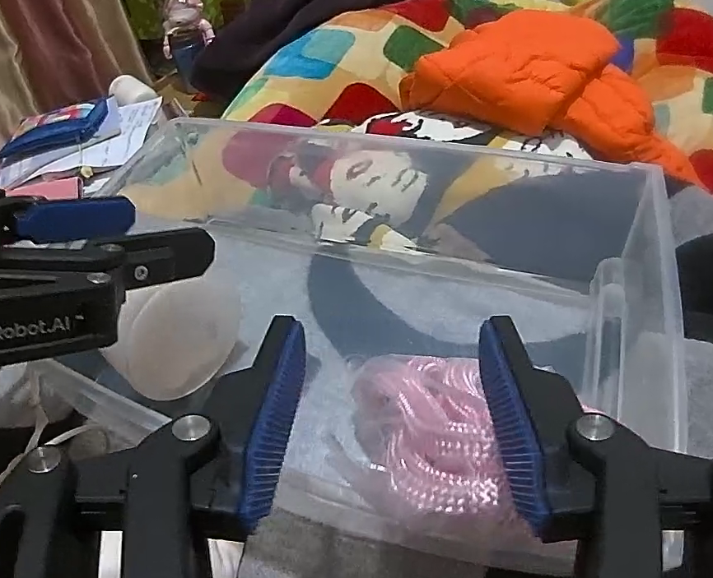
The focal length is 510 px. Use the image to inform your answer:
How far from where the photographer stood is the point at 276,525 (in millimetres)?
190

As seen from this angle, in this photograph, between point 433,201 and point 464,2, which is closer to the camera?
point 433,201

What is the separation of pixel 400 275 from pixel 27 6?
176.6 centimetres

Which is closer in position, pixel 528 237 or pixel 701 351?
pixel 701 351

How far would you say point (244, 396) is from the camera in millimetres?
92

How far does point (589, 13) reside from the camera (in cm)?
75.0

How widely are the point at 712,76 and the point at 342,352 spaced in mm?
689

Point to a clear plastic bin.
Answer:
[664,252]

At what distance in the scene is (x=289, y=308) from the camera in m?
0.261

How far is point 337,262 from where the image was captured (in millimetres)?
279

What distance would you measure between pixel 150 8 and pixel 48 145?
1129mm

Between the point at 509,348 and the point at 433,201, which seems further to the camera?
the point at 433,201

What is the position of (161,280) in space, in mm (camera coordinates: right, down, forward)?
(-66, -1, 165)

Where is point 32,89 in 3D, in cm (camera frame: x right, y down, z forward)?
(-114.4, -63.6, 140.7)

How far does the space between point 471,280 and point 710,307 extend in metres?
0.227

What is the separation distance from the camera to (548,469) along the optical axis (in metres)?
0.073

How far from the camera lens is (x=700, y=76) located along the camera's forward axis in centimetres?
55.9

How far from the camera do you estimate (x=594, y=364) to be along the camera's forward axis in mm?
215
